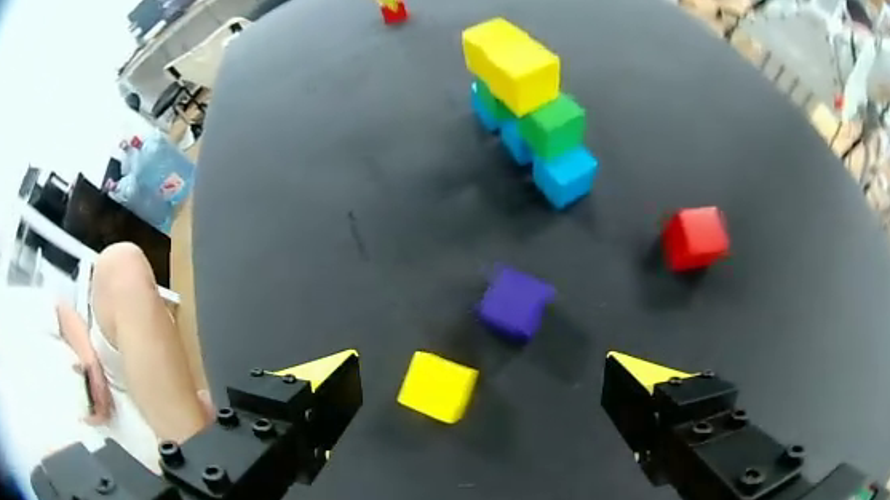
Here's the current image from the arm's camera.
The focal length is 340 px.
<question>Which should a helper touch first if told to work through the objects from right to left in this photo, the green cube seen at (552, 130) or the red cube seen at (697, 242)?</question>
<answer>the red cube</answer>
<question>Scanning the photo bottom row first and moving up, which gets encountered earlier, the green cube seen at (552, 130) or the red cube seen at (697, 242)?</question>
<answer>the red cube</answer>
<question>After a horizontal flip of the picture, which one should I tell a viewer is the leftmost, the green cube seen at (552, 130) or the red cube seen at (697, 242)?</question>
<answer>the red cube</answer>
